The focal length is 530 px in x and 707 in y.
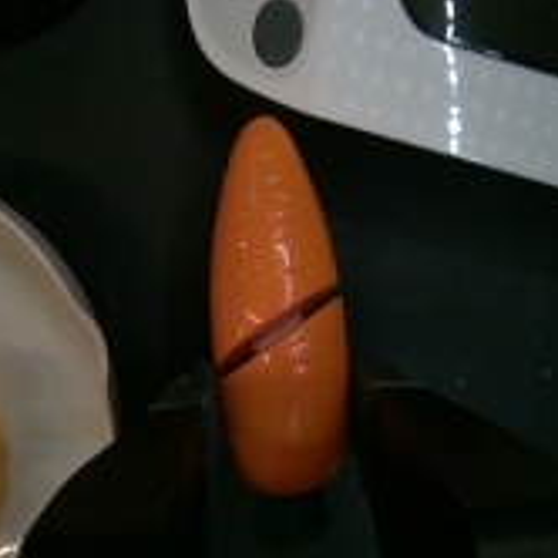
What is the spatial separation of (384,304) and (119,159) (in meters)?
0.09

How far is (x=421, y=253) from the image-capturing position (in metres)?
0.18

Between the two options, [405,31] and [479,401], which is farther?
[479,401]

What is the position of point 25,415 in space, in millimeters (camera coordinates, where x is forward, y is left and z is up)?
(156, 77, -31)

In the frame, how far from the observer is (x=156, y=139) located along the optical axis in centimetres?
16.2

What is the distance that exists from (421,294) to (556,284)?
0.05 m

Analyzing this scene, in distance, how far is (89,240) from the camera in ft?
0.53

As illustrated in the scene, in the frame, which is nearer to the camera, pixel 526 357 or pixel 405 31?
pixel 405 31

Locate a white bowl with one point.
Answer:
[48, 354]

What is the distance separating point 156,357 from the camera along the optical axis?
0.16 metres

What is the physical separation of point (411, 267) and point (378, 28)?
65 mm

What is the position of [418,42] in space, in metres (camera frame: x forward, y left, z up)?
(0.134, -0.034, 0.044)

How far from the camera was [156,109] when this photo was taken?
0.16m

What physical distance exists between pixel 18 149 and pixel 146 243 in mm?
44

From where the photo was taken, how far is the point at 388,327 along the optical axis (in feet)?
0.58

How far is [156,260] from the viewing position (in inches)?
6.44

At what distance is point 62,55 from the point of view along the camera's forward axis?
0.16m
